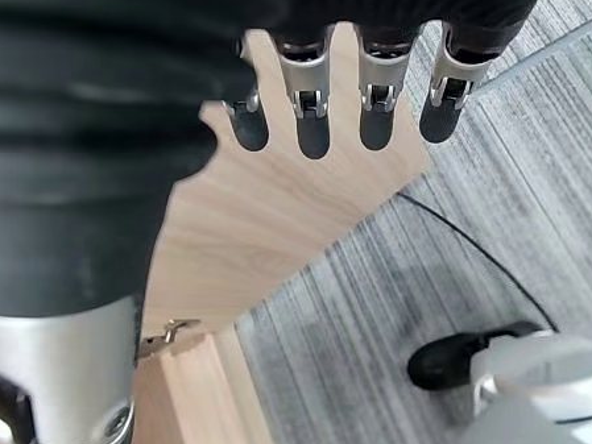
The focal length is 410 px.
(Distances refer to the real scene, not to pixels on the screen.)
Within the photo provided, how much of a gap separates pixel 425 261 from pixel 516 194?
0.153 meters

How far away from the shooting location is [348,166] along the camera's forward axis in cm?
43.5

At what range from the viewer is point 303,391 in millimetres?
641

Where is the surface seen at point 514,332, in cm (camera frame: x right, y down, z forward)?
(29.1, 14.8, 55.2)

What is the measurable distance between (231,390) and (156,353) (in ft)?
0.440

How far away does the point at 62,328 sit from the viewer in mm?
63

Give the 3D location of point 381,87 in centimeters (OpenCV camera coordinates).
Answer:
(3.2, -5.0, 15.7)

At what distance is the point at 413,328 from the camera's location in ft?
1.966

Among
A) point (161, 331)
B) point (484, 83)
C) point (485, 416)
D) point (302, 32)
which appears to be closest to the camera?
point (302, 32)

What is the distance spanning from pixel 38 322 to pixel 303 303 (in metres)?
0.617

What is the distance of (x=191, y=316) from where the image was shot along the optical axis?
1.778ft

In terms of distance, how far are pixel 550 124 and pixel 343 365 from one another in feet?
1.480

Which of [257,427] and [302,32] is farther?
[257,427]

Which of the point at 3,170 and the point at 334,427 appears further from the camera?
the point at 334,427

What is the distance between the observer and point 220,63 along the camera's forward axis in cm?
5.9

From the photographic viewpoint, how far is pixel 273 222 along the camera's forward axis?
44.6cm

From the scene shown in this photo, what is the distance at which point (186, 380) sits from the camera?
642 mm

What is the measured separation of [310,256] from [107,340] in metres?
0.533

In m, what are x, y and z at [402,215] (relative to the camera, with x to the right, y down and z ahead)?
(0.161, -0.010, 0.631)

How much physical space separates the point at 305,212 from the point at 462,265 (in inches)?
10.44

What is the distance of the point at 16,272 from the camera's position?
0.055 meters

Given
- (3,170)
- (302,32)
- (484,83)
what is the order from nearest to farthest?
(3,170), (302,32), (484,83)

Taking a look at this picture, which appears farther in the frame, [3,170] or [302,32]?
[302,32]
